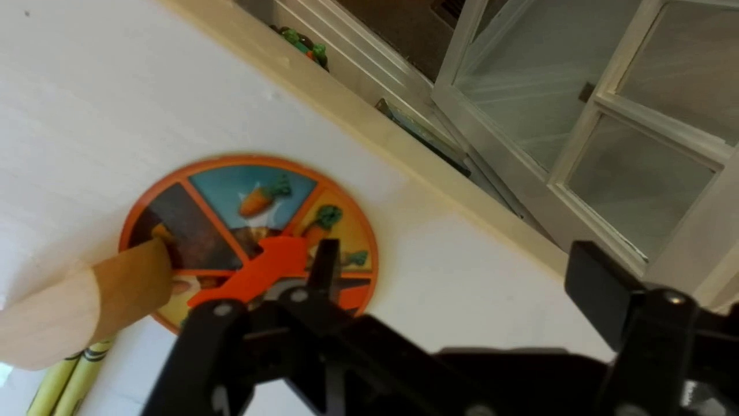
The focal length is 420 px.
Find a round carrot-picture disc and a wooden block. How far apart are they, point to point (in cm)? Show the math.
Round carrot-picture disc: pixel (234, 200), depth ≈ 15.2 cm
Wooden block: pixel (108, 292), depth ≈ 13.7 cm
Difference in the image plane ≈ 4.7 cm
Depth difference = 15.2 - 13.7 = 1.5 cm
Distance = sqrt(difference in the image plane^2 + depth difference^2) = sqrt(4.7^2 + 1.5^2) = 4.9 cm
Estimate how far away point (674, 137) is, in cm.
43.7
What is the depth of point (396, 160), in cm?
15.5
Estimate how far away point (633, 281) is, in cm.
12.8
